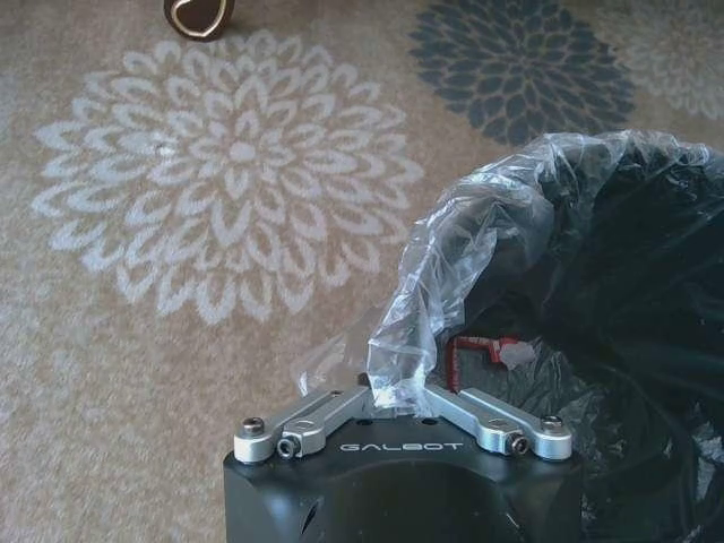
Between the spot at pixel column 216, row 70 and the spot at pixel column 79, row 358, the one that lies farther from the camera is the spot at pixel column 216, row 70.
Depth-wise, the spot at pixel column 551, row 128 exceeds the spot at pixel column 9, row 225 by 19.6 cm.
The depth at the spot at pixel column 24, row 131 is 50.9 cm.
The camera sees the spot at pixel column 694, row 101 at a depth of 73.7 cm.
Seen from the camera, the spot at pixel column 295, row 191 lies at a depth of 53.7 cm.
A string stretched from the spot at pixel column 295, row 191 to the spot at pixel column 694, row 101 would measure 69.0 cm.
